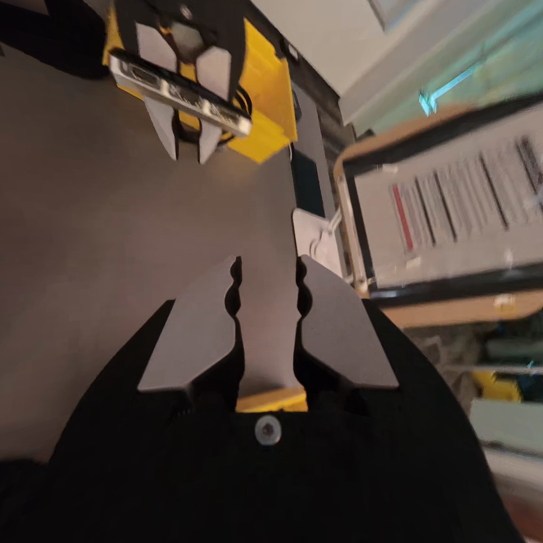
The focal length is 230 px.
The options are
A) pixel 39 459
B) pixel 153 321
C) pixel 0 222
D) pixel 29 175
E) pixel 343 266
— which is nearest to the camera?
pixel 153 321

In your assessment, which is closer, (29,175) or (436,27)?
(29,175)

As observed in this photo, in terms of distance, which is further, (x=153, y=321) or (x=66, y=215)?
(x=66, y=215)

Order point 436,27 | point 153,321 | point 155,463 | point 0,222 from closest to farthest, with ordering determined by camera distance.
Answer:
point 155,463, point 153,321, point 0,222, point 436,27

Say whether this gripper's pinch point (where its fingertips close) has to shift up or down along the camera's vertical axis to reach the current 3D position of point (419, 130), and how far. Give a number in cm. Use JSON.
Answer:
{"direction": "up", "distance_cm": 23.5}

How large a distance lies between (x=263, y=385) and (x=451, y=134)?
503 millimetres

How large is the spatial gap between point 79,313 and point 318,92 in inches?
136.11

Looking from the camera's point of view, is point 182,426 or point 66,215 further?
point 66,215

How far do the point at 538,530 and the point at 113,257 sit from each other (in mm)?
3193

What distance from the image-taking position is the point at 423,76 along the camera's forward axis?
2.671m

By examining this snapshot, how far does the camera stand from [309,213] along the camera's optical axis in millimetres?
576

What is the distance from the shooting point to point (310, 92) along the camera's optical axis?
2.605 meters

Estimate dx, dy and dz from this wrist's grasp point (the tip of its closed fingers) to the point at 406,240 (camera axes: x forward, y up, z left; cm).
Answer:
(22.7, 4.4, -22.1)

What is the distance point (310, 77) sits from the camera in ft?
8.946

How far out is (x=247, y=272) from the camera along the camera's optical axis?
1.330 ft

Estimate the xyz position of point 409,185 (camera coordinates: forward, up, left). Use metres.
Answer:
(0.382, 0.145, -0.232)

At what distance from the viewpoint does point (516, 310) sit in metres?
0.300

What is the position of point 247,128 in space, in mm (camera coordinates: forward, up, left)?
(171, 107, 18)

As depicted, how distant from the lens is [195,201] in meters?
0.371

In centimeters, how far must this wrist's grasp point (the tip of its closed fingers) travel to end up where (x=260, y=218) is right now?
33.4

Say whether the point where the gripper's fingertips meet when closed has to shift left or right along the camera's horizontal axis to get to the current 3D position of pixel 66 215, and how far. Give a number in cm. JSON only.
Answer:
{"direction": "left", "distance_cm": 23.0}

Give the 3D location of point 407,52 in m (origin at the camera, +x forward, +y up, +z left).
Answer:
(2.507, 2.413, -1.502)

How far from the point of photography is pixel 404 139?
0.400m

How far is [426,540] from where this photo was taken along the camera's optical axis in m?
0.037

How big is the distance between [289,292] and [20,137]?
42.1cm

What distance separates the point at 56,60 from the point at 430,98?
15.274 ft

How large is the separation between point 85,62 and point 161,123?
223mm
